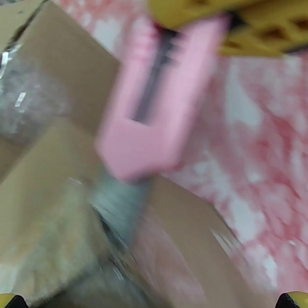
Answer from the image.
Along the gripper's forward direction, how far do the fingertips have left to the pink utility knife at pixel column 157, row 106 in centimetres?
2.0 cm
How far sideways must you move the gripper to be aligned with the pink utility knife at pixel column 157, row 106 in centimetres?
0.8 cm to the right
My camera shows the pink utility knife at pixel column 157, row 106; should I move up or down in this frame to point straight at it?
up
